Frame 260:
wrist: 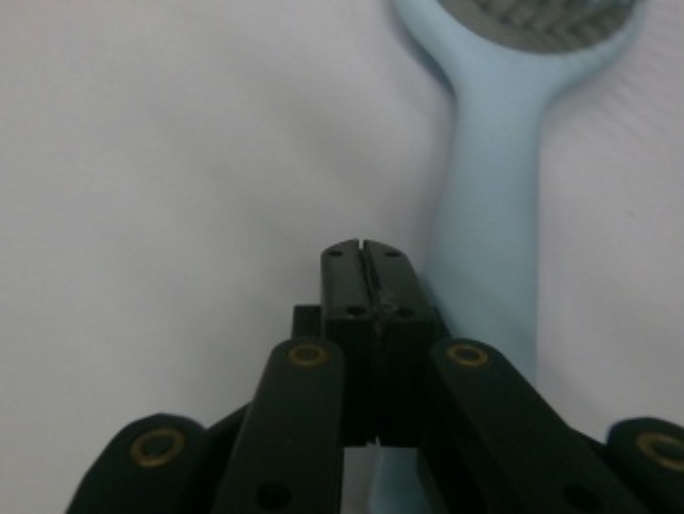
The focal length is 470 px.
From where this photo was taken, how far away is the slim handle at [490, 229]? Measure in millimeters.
93 millimeters

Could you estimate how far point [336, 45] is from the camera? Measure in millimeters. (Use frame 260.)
136 millimeters

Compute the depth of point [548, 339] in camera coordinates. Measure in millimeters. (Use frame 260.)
121 millimeters

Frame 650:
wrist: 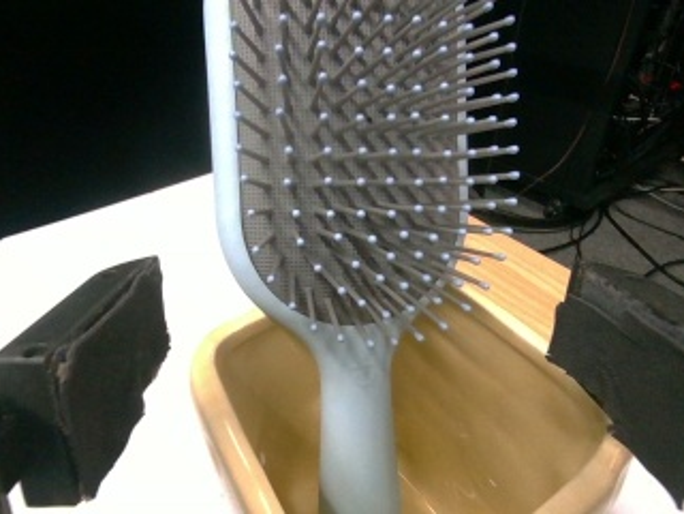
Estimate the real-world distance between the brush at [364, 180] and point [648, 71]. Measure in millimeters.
1742 millimeters

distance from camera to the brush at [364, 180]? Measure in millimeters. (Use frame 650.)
101 millimeters

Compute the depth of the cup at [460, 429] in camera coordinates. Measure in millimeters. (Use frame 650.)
157 millimeters

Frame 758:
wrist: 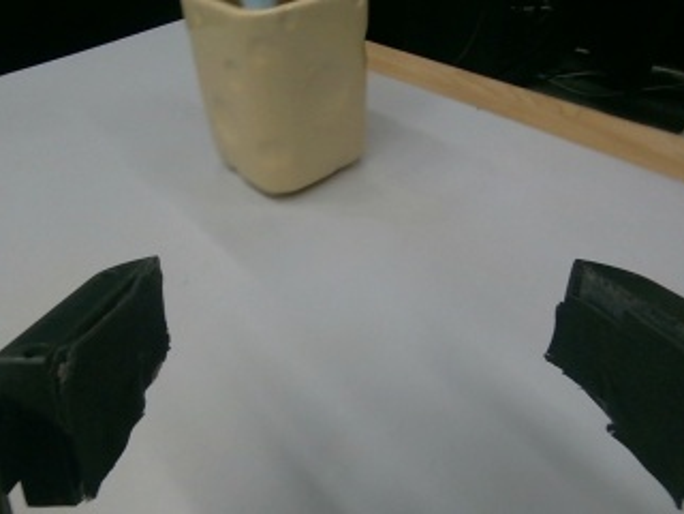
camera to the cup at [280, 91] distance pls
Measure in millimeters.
238 millimeters

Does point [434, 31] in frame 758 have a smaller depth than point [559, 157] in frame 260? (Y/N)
N

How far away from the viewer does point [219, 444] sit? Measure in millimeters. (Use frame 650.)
98 millimeters

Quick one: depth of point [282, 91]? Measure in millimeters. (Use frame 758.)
238 millimeters

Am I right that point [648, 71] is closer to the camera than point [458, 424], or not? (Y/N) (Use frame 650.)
N

